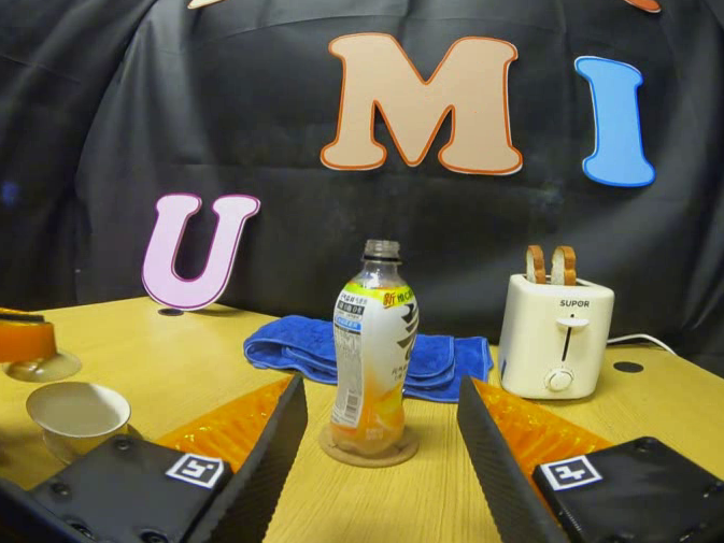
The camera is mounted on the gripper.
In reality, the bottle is six centimetres wide.
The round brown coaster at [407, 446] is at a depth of twenty-seven centimetres.
